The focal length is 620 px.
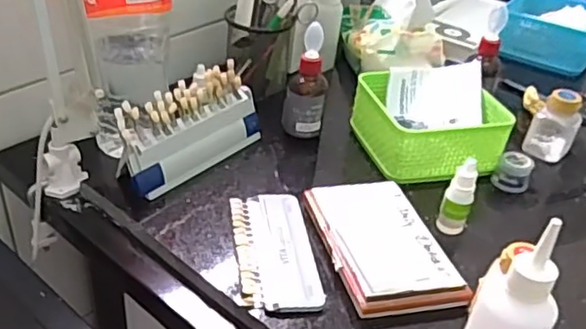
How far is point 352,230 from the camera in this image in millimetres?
544

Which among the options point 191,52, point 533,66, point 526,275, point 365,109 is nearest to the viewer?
point 526,275

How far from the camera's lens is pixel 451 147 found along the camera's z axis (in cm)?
65.3

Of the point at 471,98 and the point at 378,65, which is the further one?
the point at 378,65

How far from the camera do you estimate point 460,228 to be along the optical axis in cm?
59.5

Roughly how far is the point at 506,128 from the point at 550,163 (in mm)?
98

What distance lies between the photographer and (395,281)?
498 mm

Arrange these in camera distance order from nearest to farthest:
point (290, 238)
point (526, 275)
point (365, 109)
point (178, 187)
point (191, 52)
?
point (526, 275) → point (290, 238) → point (178, 187) → point (365, 109) → point (191, 52)

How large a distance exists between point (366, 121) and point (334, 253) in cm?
20.6

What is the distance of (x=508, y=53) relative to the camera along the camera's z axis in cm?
96.3

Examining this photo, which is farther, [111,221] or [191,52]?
[191,52]

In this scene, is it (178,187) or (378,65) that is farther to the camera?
(378,65)

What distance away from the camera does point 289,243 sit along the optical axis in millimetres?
549

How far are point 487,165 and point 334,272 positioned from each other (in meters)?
0.243

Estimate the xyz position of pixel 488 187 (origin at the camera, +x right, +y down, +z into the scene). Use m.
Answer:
(0.205, 0.027, 0.674)

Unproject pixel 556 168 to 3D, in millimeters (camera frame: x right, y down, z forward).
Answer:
(288, 7, 714)

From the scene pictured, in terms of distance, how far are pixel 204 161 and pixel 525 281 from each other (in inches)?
13.83

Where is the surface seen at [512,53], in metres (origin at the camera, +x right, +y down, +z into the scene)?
(0.319, -0.159, 0.960)

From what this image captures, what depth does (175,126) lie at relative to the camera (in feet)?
1.998

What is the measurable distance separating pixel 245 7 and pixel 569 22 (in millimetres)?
488

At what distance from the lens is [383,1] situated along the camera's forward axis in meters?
0.876

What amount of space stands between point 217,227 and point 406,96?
0.971 feet

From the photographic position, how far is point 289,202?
59.9 cm
